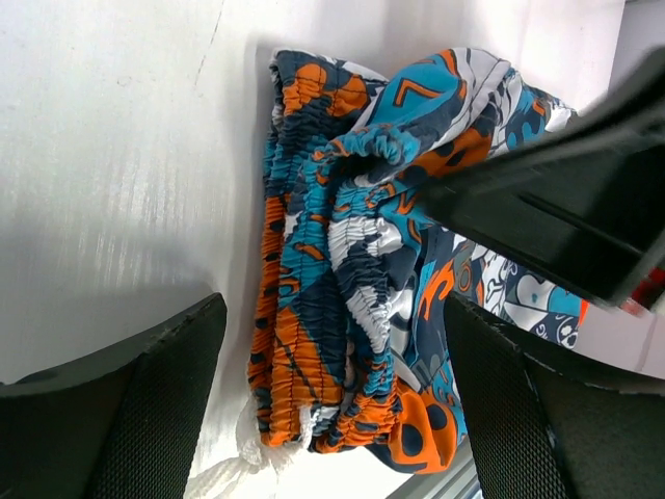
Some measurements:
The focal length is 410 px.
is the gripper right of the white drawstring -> yes
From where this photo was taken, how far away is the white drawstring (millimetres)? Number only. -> 170
